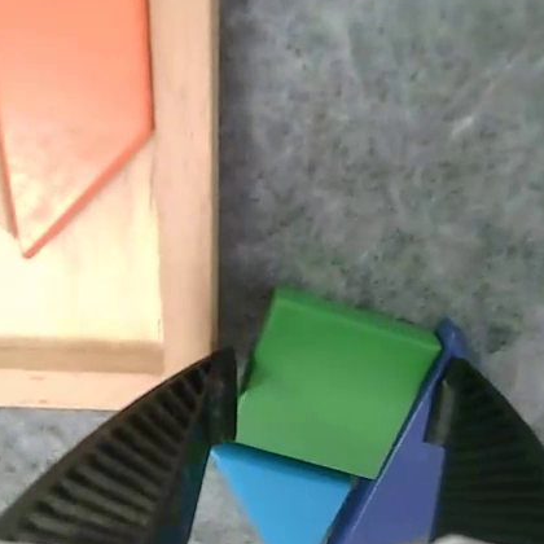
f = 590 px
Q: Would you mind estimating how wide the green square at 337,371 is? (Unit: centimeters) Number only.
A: 3.7
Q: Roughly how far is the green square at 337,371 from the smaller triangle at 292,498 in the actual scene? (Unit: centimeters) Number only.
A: 3.7
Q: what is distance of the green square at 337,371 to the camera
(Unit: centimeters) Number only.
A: 12.6
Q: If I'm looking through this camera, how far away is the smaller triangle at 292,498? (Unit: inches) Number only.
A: 5.6
